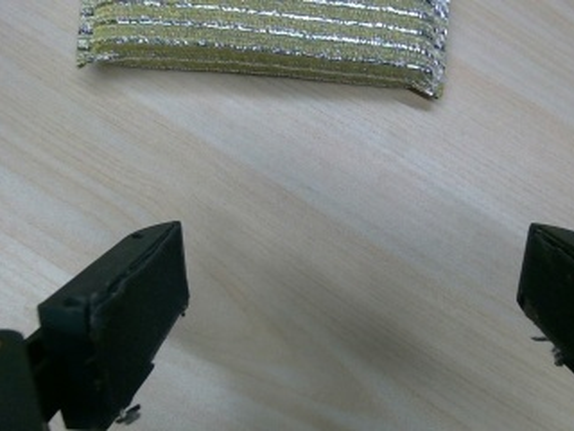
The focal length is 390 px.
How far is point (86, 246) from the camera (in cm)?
12.9
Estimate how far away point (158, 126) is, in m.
0.138
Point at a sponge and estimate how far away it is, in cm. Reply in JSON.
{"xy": [262, 35], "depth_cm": 13.4}
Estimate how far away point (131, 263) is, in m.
0.071
